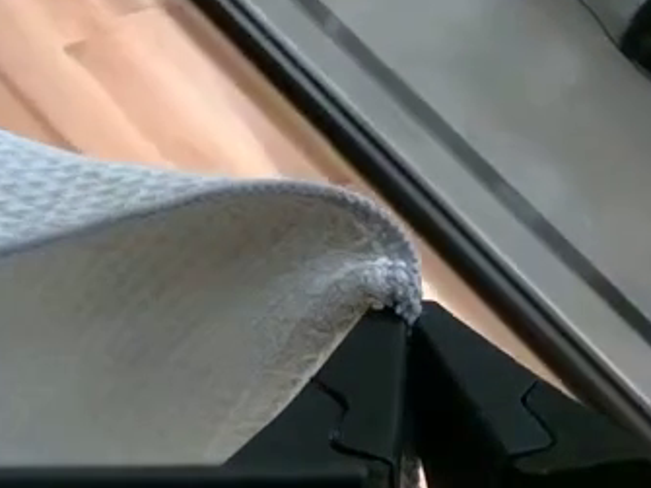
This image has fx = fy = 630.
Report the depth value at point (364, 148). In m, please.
About 0.391 metres
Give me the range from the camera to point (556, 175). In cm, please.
About 186.1 centimetres
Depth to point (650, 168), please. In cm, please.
About 204.1 centimetres
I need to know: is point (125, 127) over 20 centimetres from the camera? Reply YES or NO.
YES
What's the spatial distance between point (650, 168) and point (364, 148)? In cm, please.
About 196.7 centimetres
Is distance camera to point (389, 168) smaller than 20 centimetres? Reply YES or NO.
NO
